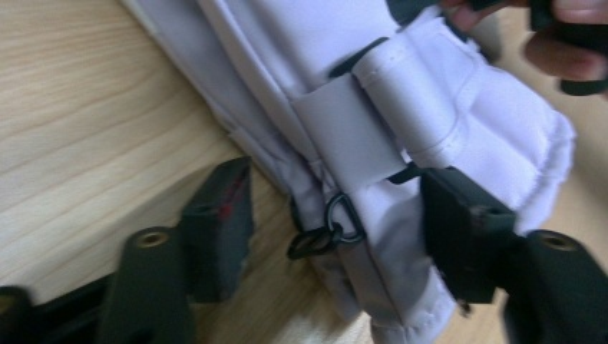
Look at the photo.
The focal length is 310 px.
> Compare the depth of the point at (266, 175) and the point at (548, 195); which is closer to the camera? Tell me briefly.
Going with the point at (266, 175).
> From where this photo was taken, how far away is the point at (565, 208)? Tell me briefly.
Somewhere near 20.0 cm.
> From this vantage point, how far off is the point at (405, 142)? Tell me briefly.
Roughly 8.7 cm from the viewpoint.
